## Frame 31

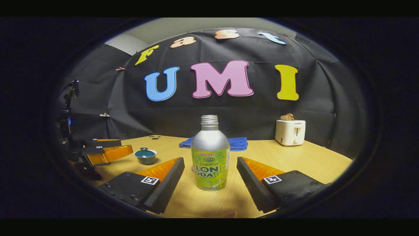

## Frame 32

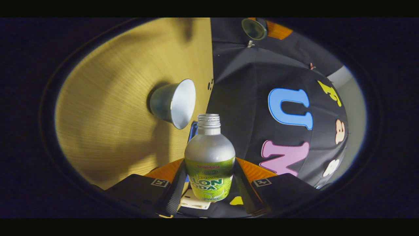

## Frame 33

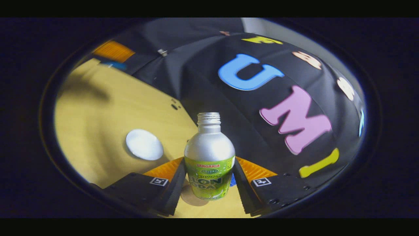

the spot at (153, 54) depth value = 0.421 meters
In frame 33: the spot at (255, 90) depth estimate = 0.539 meters
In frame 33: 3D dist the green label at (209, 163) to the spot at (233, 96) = 0.541 meters
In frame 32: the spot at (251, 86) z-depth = 0.520 meters
